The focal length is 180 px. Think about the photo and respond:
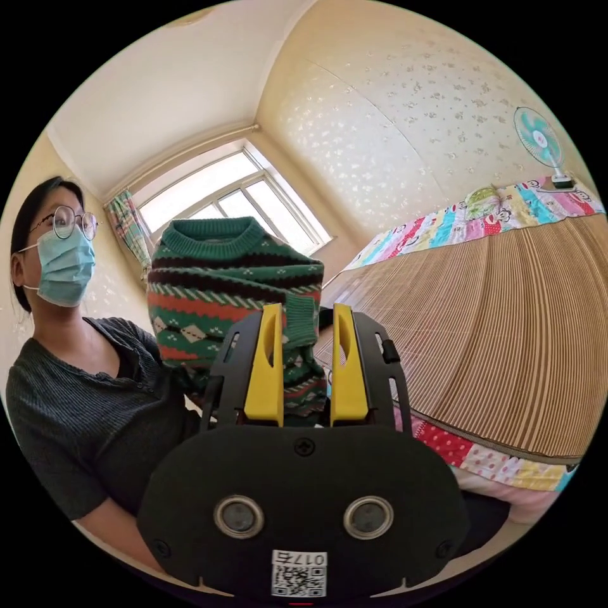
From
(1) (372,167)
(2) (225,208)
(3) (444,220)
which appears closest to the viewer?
(3) (444,220)

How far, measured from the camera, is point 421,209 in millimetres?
1173

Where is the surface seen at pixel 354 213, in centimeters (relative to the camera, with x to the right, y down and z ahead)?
(57.9, -108.7, 178.5)

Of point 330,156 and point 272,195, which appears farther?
point 272,195

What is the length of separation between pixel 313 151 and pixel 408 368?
2225mm

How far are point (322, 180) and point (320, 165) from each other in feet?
0.62

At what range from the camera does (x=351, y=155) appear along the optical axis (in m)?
1.26

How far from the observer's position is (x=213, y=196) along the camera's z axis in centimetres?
172.0

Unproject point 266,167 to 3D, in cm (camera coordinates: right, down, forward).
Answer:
(-49.9, -187.4, 185.6)

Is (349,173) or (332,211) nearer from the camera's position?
(349,173)

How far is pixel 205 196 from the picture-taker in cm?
169.6

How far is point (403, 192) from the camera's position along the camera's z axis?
118.9 centimetres

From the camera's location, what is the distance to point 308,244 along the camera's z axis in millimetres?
2137

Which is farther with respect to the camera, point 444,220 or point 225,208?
point 225,208

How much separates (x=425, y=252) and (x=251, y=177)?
2.24m

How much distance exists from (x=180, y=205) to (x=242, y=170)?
0.95 m

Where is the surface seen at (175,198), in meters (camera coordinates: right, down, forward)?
(-1.616, -1.387, 1.592)

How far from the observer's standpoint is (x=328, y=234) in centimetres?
199.8

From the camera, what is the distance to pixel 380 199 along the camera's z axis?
1417 millimetres

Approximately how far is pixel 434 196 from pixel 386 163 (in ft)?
1.61

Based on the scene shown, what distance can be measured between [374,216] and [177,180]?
2.52 m

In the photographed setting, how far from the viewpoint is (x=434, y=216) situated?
1.01 metres

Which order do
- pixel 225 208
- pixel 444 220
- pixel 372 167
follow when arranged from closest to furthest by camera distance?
pixel 444 220
pixel 372 167
pixel 225 208
